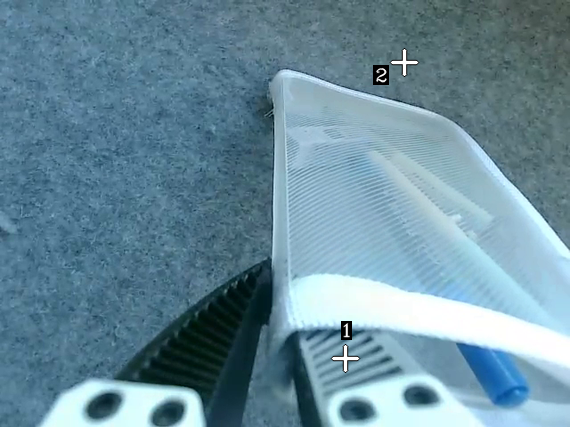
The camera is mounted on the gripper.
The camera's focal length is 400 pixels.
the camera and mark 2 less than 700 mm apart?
Yes
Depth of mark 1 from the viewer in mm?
About 93 mm
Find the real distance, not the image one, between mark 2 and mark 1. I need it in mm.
About 270 mm
